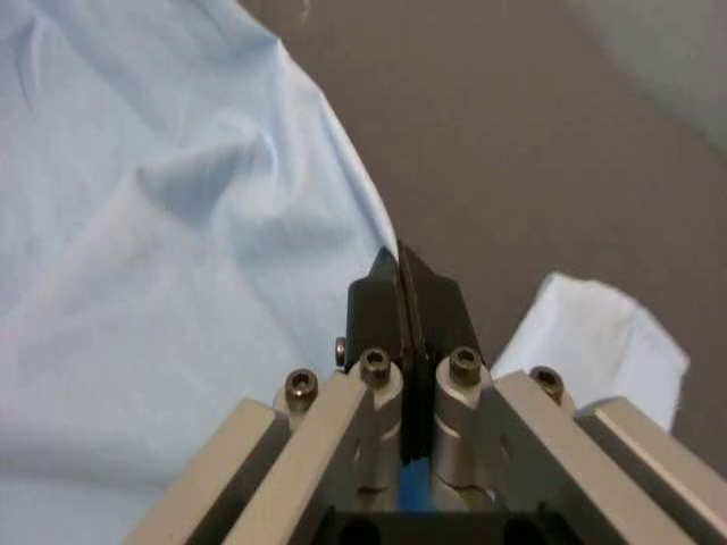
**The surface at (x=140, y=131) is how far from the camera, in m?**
0.221 metres

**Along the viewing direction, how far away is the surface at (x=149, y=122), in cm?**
22.3 centimetres

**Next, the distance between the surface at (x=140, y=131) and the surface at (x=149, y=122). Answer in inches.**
0.3 inches

